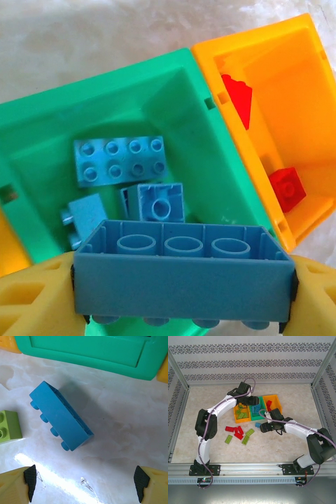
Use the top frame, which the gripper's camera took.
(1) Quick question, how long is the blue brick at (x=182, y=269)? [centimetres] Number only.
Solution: 6.2
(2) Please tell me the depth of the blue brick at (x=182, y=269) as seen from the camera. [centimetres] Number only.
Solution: 7.6
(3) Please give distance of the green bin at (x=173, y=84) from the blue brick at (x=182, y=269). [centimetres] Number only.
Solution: 12.2
